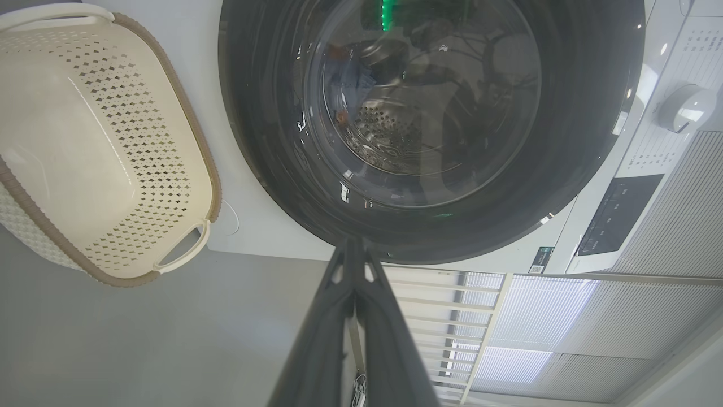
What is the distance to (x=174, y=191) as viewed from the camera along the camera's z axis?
0.429m

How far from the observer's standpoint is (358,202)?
0.413 meters

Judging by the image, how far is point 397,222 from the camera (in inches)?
16.26
